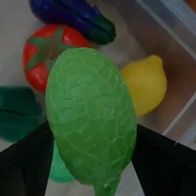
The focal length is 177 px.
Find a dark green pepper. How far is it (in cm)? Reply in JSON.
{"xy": [2, 111], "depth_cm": 12.0}
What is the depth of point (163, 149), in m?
0.07
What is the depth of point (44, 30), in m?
0.12
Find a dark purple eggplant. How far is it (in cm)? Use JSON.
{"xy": [72, 13], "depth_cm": 13.1}
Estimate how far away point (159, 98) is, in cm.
13.9
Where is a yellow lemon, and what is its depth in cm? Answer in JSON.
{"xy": [146, 81], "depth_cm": 13.5}
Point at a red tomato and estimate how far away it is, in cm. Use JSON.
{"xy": [38, 52], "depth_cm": 11.9}
